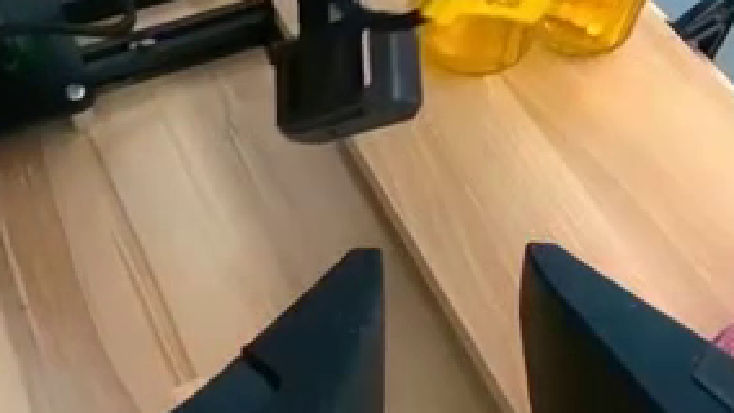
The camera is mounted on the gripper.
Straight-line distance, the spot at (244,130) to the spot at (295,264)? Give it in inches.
About 3.4 in.
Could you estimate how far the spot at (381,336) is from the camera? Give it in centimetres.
About 8.7 cm.
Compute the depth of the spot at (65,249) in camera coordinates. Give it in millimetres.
About 398 mm.
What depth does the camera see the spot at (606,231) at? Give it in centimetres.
About 37.8 cm.
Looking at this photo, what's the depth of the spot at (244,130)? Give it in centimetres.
About 44.6 cm.
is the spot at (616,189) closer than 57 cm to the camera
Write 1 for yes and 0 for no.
1
